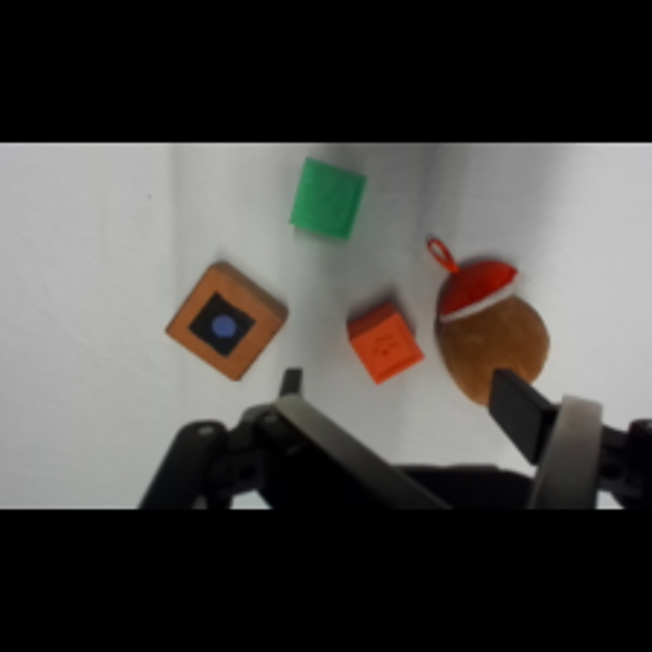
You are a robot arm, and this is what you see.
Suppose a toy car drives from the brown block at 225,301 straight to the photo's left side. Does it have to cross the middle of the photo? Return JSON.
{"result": "no"}
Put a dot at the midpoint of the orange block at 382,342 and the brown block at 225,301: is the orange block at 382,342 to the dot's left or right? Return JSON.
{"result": "right"}
